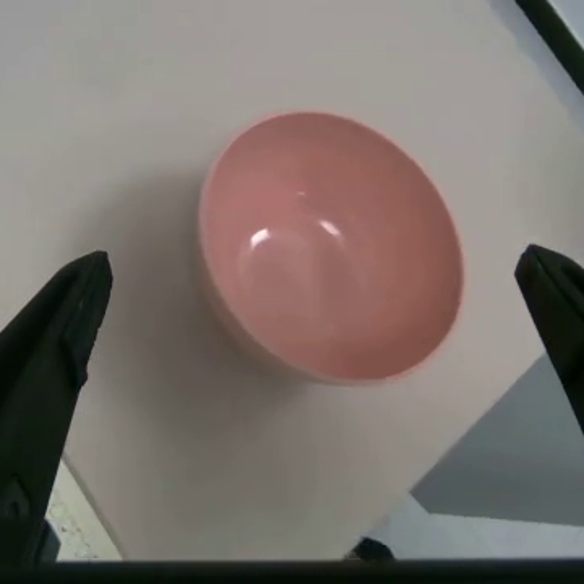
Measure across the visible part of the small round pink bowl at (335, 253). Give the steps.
True size: about 15.0 cm
Edge pixels: (239, 138), (423, 359)
Size in the image = sqrt((423 - 239)^2 + (359 - 138)^2) = 288 px
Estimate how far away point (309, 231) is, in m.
0.345
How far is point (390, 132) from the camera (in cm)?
41.8
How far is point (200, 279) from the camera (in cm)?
31.9
